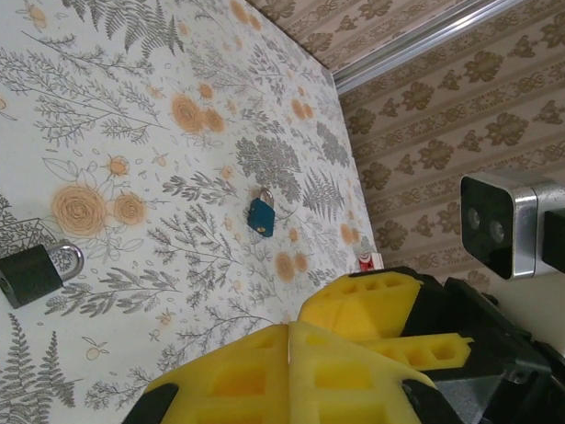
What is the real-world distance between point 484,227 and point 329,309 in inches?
3.22

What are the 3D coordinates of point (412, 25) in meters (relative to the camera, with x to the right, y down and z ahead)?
(0.279, -0.402, 0.763)

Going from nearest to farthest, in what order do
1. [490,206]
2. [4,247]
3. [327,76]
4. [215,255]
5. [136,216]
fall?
[490,206]
[4,247]
[136,216]
[215,255]
[327,76]

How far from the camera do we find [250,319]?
1.268 ft

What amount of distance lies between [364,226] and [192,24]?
0.480 m

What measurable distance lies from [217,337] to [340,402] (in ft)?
1.003

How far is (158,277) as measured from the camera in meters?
0.309

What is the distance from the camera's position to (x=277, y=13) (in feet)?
2.158

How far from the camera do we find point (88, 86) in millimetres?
306

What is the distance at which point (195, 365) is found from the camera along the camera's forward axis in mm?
71

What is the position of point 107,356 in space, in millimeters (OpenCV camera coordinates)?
(-125, 104, 256)

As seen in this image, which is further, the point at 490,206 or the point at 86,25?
the point at 86,25

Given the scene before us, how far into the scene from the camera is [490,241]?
0.158 metres

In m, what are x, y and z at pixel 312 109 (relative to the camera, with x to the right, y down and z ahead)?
(0.059, -0.197, 0.691)

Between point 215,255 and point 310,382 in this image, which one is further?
point 215,255

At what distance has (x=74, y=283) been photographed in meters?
0.252

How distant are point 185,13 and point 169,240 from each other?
302mm

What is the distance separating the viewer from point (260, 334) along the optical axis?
8.5 centimetres

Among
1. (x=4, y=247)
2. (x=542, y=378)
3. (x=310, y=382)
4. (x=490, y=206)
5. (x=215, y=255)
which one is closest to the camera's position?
(x=310, y=382)

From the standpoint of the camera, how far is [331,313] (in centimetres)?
18.1

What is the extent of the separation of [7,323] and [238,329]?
7.92 inches

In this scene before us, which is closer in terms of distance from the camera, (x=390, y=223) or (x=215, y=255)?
(x=215, y=255)

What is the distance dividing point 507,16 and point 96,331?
871 mm
